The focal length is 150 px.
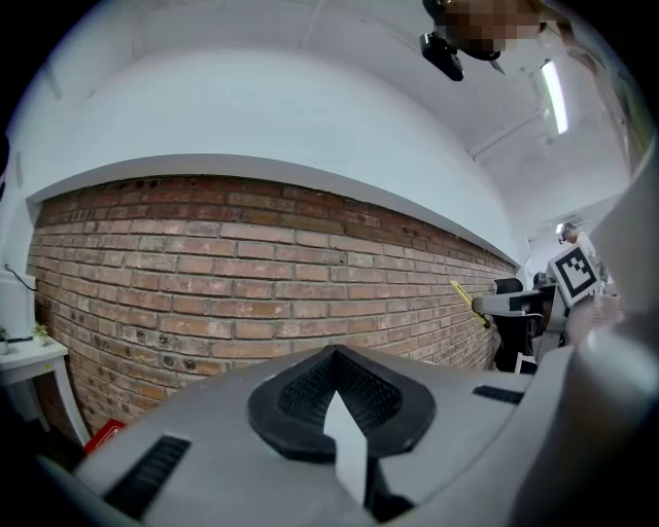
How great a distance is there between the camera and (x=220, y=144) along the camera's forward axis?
31.2cm

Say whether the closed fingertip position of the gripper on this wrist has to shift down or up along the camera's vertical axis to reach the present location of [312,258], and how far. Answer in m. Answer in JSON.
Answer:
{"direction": "up", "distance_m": 0.075}

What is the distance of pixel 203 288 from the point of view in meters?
0.36

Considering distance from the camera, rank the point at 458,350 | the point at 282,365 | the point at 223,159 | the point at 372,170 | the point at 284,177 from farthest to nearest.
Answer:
the point at 458,350 > the point at 372,170 > the point at 284,177 > the point at 223,159 > the point at 282,365

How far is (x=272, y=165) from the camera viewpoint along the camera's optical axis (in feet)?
1.25

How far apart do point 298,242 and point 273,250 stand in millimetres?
84

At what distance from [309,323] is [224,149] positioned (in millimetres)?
562

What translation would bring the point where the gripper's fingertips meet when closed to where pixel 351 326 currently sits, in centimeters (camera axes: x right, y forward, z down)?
(6.0, 39.3, 15.5)

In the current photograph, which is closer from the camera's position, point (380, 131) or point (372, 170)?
point (372, 170)

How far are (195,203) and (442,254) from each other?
1156mm

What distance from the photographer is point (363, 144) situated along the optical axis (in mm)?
512

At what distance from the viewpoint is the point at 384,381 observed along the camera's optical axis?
0.06m

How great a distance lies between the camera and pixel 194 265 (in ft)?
1.20

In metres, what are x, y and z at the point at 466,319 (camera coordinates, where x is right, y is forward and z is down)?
(0.878, 0.786, 0.352)

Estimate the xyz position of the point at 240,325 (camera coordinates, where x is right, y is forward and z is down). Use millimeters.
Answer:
(-256, 385, 171)

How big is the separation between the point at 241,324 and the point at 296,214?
38.7 centimetres

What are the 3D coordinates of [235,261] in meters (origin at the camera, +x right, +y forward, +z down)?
(-0.282, 0.413, -0.010)

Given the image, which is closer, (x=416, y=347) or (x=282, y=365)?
(x=282, y=365)

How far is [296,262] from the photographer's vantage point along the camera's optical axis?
18.97 inches

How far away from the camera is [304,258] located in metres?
0.49

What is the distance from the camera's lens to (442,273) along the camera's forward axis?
748 mm

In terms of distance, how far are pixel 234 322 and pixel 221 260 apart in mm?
182

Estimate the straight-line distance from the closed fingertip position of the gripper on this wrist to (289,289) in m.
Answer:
0.37

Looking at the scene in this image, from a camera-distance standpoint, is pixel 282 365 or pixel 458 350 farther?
pixel 458 350

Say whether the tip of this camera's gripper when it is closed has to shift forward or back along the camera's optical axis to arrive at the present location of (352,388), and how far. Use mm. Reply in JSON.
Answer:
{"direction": "back", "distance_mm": 27}

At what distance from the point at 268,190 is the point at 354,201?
339 millimetres

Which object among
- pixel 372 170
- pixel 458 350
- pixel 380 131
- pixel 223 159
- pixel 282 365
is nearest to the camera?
pixel 282 365
